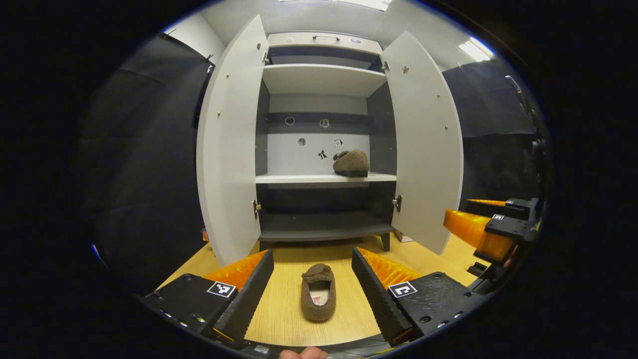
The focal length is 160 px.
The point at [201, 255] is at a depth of 41 cm.
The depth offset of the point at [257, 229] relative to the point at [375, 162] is -24 cm.
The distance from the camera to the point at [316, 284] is 31 cm.
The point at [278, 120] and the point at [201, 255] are 71 cm apart.
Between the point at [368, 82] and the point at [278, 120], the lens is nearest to the point at [368, 82].
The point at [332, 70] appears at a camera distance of 46 cm.
